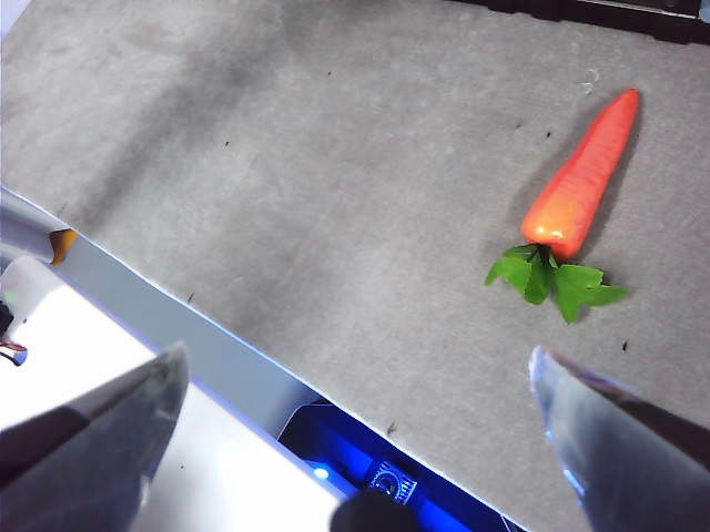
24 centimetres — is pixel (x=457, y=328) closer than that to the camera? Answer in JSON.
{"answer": false}
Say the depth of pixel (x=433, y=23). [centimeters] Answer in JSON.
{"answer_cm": 46}
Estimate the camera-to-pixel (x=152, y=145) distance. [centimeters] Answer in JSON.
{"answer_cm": 54}
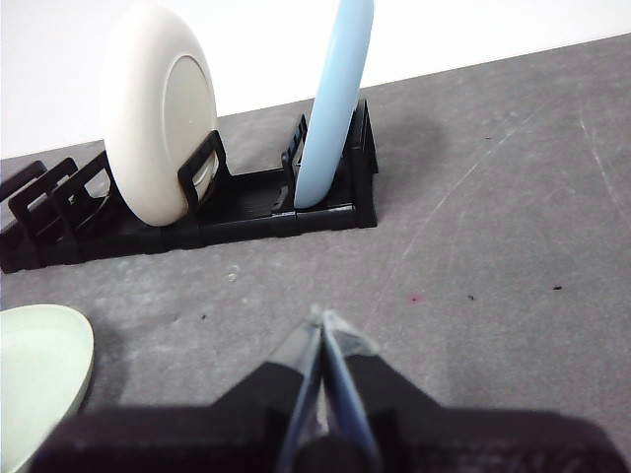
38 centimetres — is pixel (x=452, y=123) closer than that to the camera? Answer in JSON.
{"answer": false}
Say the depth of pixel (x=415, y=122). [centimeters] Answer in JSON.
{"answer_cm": 56}
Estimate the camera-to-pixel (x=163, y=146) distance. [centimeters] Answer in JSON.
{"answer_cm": 38}
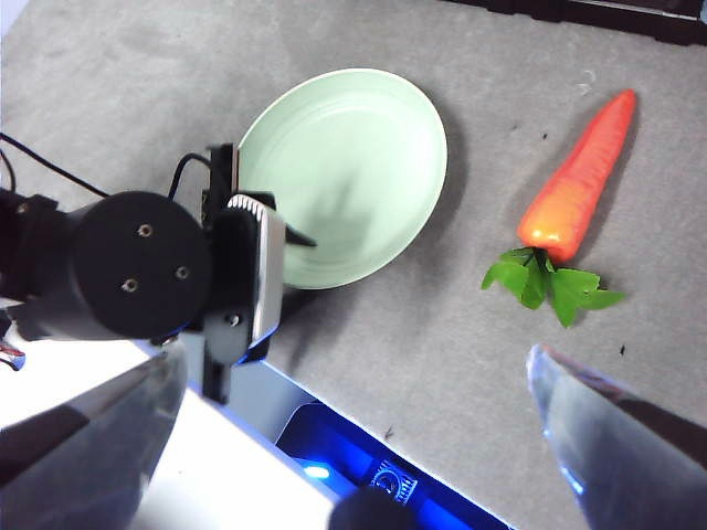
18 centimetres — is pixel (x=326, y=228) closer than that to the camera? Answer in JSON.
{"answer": false}
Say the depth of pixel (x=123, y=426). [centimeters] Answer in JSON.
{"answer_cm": 10}
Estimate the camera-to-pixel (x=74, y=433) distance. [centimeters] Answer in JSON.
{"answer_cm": 9}
